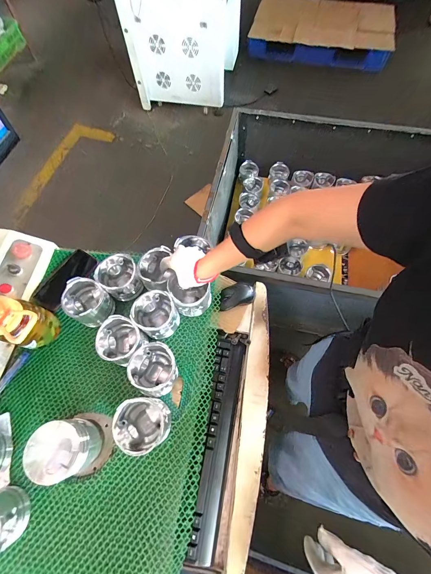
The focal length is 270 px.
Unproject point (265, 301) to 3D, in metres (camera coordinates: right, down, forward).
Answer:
(0.134, 0.038, 0.718)

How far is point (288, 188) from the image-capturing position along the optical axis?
1164 millimetres

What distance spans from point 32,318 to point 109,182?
183.9cm

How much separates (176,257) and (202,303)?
116mm

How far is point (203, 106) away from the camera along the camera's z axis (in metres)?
2.028

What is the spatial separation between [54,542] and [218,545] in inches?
12.03

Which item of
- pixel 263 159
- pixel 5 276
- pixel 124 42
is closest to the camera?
pixel 5 276

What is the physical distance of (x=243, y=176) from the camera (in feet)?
3.969

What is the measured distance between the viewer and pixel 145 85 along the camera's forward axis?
1.956 metres

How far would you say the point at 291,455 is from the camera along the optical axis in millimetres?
699

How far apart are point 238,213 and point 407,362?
0.962m

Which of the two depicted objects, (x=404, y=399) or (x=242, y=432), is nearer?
(x=404, y=399)

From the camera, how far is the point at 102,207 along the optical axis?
215.1cm

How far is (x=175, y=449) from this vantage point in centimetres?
52.5

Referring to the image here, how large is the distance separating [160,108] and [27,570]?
8.156 feet

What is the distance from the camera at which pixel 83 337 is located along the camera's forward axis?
0.624 m

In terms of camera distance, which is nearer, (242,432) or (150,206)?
(242,432)

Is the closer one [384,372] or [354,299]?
[384,372]

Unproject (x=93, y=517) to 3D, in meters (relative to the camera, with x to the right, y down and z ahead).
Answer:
(-0.218, 0.412, 0.480)

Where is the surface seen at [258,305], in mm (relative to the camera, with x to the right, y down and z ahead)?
(115, 48, 716)

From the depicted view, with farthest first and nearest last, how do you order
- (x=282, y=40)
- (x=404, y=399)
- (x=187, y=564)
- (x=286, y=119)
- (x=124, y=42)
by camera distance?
1. (x=282, y=40)
2. (x=124, y=42)
3. (x=286, y=119)
4. (x=187, y=564)
5. (x=404, y=399)

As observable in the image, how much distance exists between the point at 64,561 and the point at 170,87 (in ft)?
7.910

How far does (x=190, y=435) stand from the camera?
0.543 m
